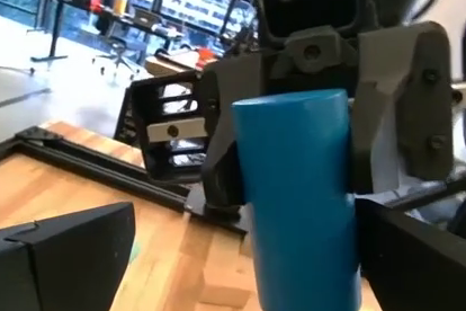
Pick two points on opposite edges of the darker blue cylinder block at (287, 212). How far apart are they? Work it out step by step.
Actual span ≈ 2.6 cm
Opposite edges: (251, 216), (353, 206)
Span in pixels = √((353 - 251)² + (216 - 206)²) = 102 px
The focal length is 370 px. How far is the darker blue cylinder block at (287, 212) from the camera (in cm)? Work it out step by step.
Depth = focal length · actual span / span in pixels = 370 · 2.6 / 102 = 9.4 cm
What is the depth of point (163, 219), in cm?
57.9
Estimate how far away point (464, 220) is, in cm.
56.0
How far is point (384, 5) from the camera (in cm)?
16.5
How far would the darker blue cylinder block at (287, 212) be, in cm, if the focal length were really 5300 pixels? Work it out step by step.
Depth = focal length · actual span / span in pixels = 5300 · 2.6 / 102 = 135.1 cm
